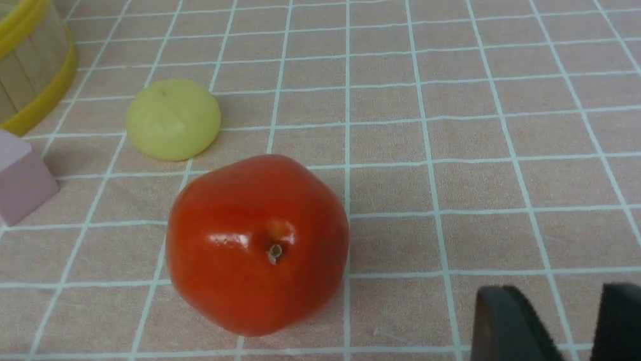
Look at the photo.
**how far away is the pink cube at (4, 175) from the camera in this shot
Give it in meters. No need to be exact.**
0.31

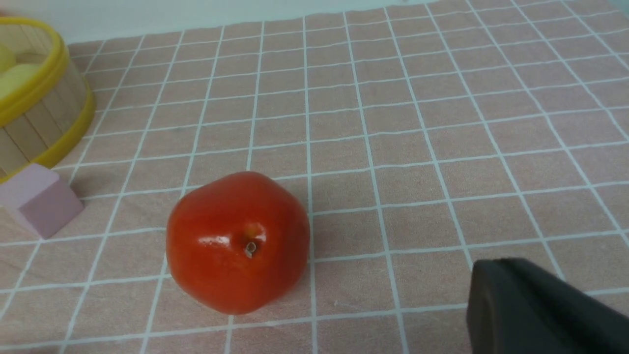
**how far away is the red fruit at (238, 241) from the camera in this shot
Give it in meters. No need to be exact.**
0.22

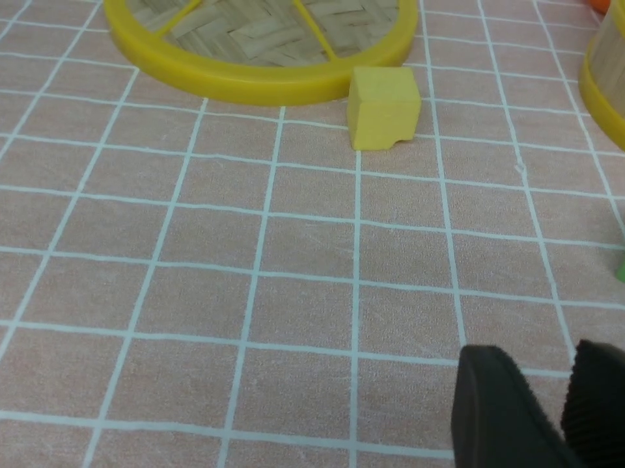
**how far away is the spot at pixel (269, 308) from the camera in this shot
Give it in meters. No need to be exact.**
0.27

